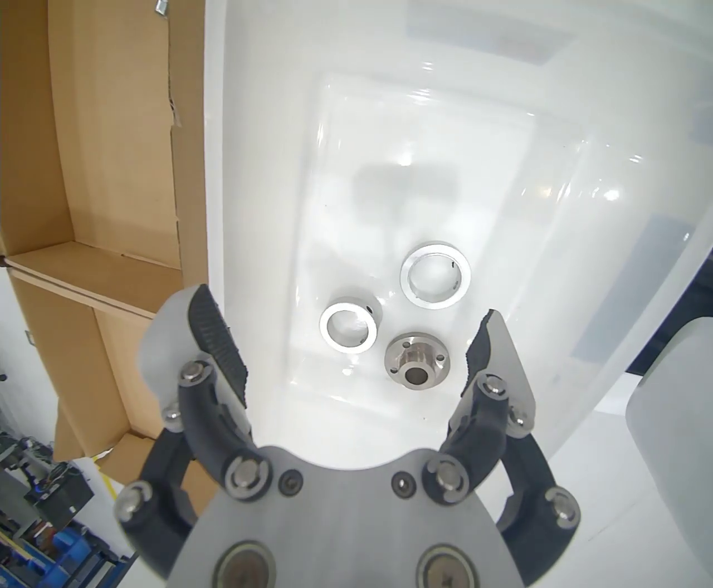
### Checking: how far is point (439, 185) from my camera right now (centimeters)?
18.0 centimeters

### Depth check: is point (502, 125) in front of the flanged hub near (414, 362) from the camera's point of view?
yes

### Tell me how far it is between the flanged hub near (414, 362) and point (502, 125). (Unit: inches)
6.8 inches

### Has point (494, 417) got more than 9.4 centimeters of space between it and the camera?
no

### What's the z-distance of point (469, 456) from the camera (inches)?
2.6 inches

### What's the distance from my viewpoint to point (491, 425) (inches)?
2.9 inches

